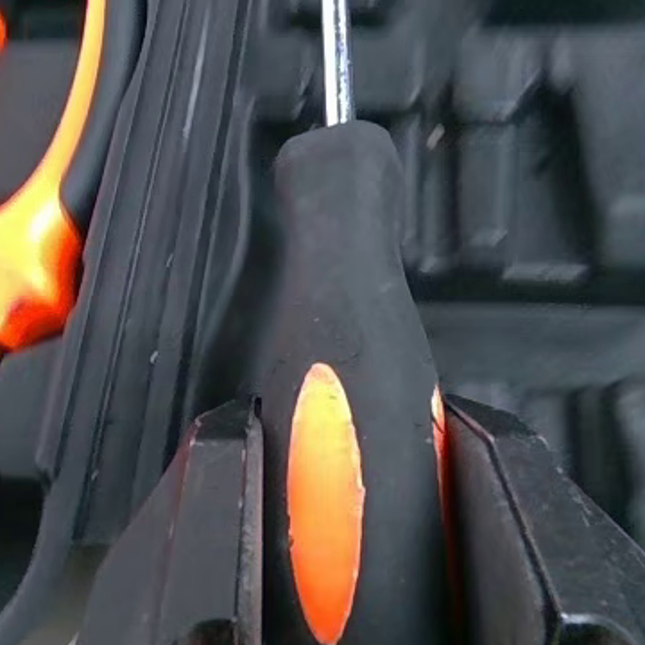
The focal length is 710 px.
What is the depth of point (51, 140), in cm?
14.8
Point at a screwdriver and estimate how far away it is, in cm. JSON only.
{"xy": [359, 633], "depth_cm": 7.3}
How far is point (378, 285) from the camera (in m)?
0.09
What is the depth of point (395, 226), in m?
0.10
